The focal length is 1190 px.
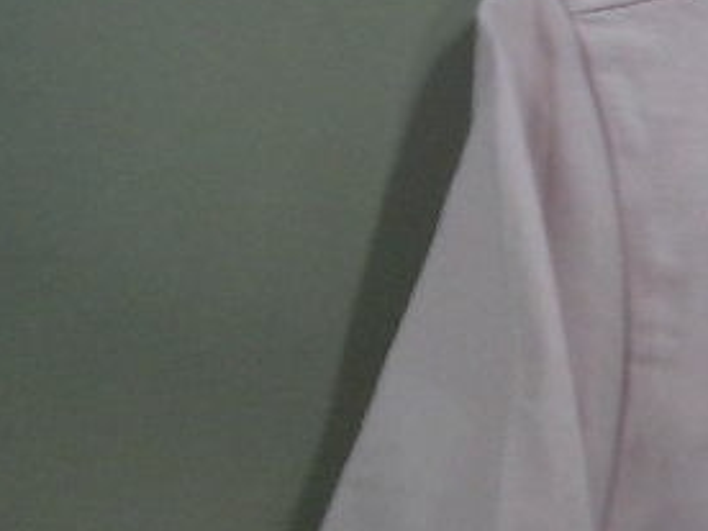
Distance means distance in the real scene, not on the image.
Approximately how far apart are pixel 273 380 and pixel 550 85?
0.10 m

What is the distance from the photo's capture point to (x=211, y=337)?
0.27 metres

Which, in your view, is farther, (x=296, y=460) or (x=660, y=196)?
(x=660, y=196)

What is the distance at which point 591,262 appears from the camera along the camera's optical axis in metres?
0.28

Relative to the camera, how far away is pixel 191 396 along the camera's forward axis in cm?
26.5

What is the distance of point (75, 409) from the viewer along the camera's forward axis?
0.26m

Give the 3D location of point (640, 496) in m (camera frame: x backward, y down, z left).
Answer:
(-0.259, 0.051, -0.062)

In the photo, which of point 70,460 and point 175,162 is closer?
point 70,460

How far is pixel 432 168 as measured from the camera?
11.12 inches

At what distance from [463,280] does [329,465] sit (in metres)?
0.05

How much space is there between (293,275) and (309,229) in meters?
0.01

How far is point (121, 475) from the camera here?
0.853 ft

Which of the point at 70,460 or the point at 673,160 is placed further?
the point at 673,160

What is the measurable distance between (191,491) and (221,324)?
3.6 cm

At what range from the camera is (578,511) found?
0.23 meters

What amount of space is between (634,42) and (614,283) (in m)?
0.07

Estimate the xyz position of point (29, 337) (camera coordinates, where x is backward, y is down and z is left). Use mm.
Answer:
(-268, 15, 69)

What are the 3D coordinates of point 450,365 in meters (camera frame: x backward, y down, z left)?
(-0.257, 0.021, -0.021)

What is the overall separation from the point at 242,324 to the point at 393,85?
68mm

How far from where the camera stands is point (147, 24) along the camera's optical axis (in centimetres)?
29.1

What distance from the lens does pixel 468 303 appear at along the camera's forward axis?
262 mm
